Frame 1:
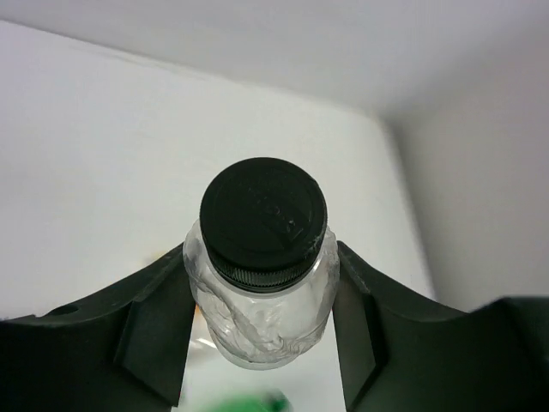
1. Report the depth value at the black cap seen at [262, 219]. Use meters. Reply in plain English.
It's roughly 0.097 metres from the lens.
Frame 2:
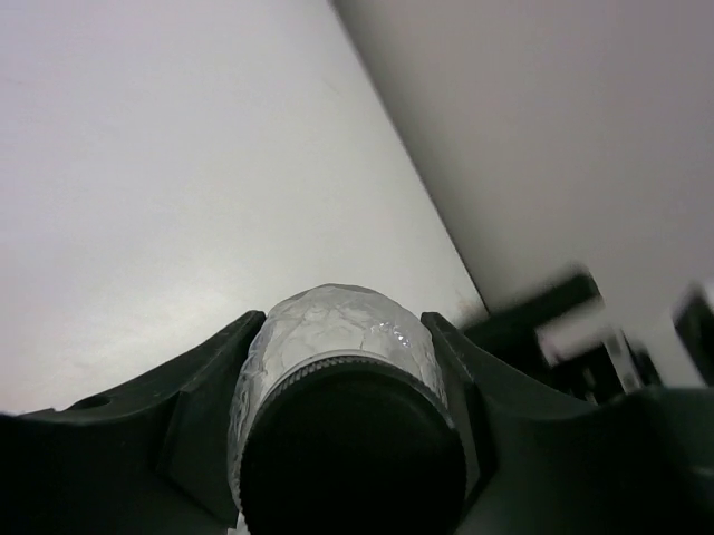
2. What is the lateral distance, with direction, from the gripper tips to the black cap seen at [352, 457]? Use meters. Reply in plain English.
0.004 metres to the right or so.
